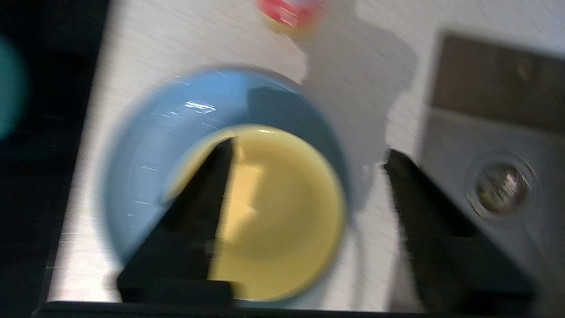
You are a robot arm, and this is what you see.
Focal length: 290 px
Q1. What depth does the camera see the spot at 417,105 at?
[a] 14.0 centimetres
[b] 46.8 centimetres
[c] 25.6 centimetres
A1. c

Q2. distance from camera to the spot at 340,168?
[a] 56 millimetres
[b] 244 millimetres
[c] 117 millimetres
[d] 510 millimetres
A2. b

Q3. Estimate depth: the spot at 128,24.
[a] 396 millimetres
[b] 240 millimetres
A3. b

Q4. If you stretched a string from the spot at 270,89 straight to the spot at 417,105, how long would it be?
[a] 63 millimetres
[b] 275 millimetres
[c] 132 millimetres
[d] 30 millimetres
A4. c

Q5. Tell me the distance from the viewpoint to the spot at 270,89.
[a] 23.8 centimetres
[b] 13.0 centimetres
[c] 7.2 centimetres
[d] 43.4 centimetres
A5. a

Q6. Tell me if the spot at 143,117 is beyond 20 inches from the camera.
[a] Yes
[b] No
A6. b

